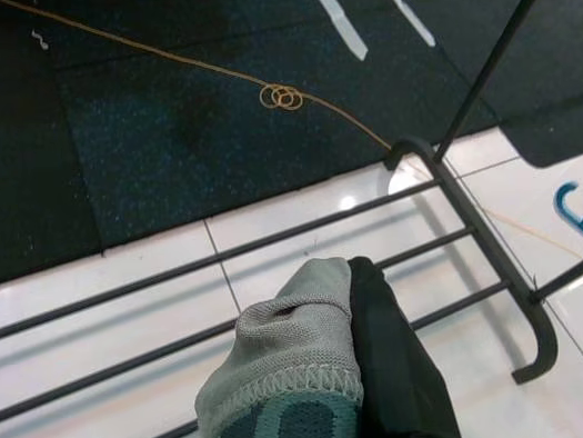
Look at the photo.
Checking: how far is the spot at (367, 192) from my camera right now? [mm] Leave out the unit.
Answer: 896
Estimate depth: the sock at (285, 390). [mm] Leave out the unit.
Answer: 67
Does the spot at (351, 414) appear closer to the camera than the spot at (358, 145) in this picture?
Answer: Yes.
What is the direct line distance between the sock at (285, 390) and the spot at (267, 27)? [mm] Leave out the unit.
Answer: 1123
Is the spot at (321, 35) nearer to the point the photo was taken from than the spot at (245, 280)?
Answer: No.
So how far away from us is the spot at (505, 143) in this picture? [mm] Leave out the unit.
Answer: 1007
Give the 3D distance separating the spot at (367, 192) and the spot at (351, 414). [mm] Leave out the unit.
Answer: 847
What's the depth to the spot at (267, 27)? [mm] Leave out the unit.
Answer: 1077
